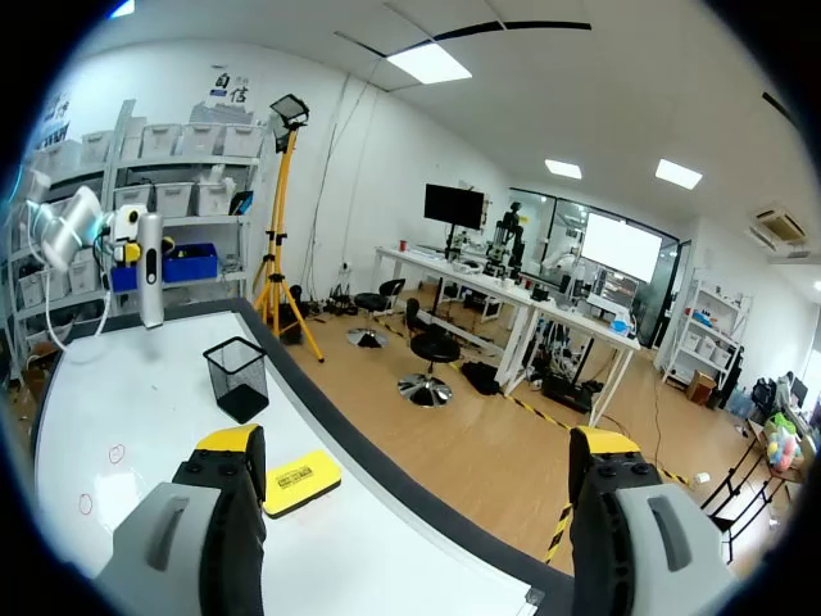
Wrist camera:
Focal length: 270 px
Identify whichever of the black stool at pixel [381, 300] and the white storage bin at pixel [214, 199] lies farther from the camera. The black stool
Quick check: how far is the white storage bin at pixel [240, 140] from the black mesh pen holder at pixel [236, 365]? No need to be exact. About 177 centimeters
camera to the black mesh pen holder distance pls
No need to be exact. About 36 centimeters
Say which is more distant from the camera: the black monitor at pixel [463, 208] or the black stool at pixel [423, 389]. The black monitor
